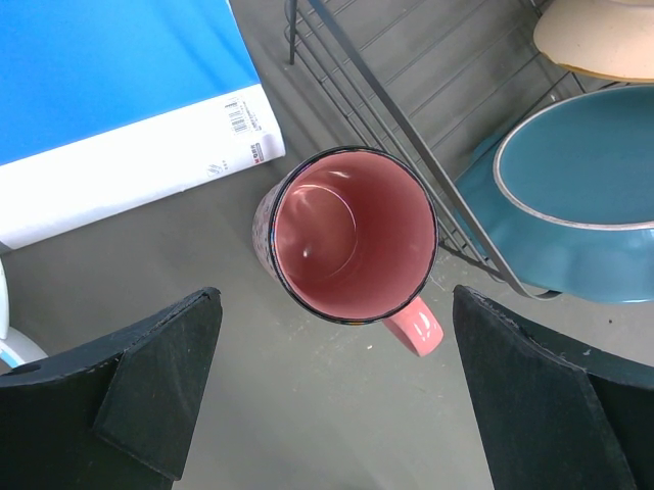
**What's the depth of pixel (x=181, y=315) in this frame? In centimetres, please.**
~11.4 centimetres

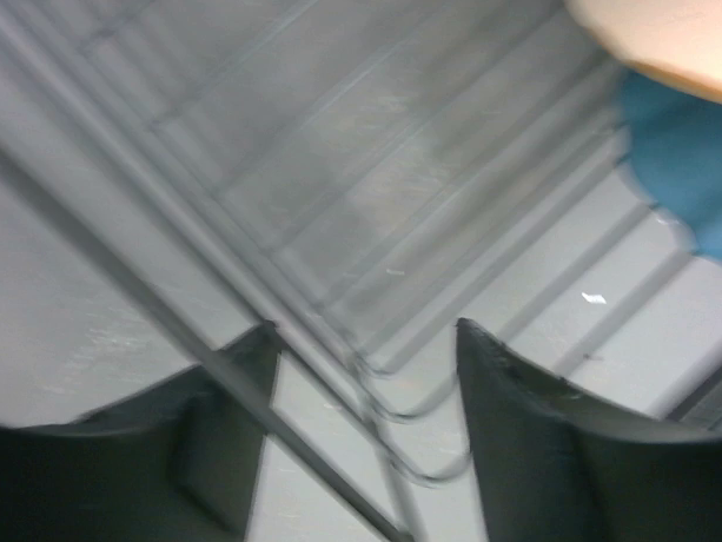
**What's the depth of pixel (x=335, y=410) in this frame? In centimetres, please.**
~22.8 centimetres

